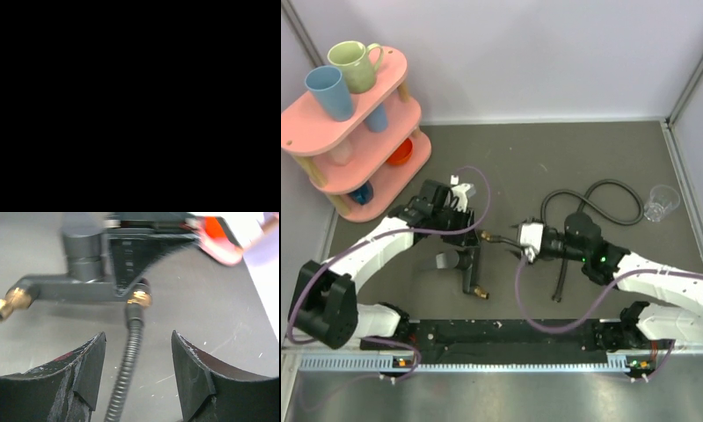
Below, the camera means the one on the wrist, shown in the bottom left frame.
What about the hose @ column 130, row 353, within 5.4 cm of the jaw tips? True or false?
True.

